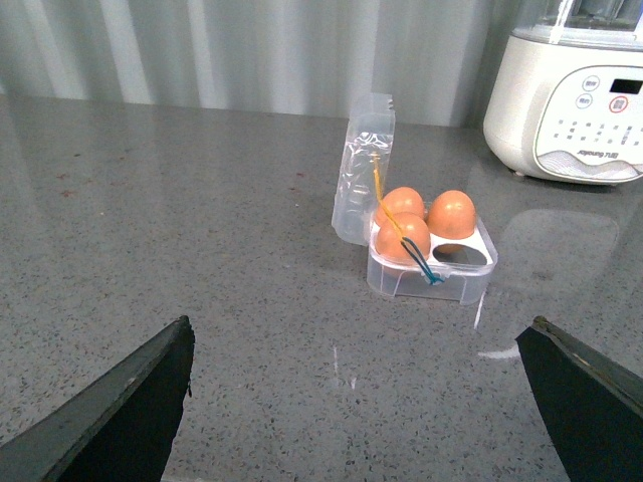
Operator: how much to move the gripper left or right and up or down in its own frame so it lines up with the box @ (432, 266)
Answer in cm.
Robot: 7.4 centimeters right and 9.1 centimeters down.
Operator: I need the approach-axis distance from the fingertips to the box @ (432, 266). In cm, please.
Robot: 17.2 centimeters.
